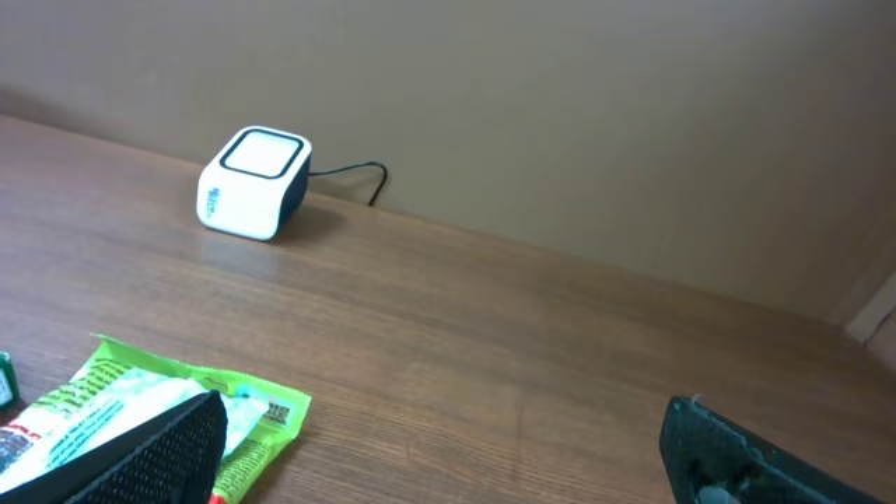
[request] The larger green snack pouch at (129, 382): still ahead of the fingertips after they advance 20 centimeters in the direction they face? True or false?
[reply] false
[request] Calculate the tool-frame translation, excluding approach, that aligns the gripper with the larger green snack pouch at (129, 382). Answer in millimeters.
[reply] Shift 172 millimeters to the left and 96 millimeters down.
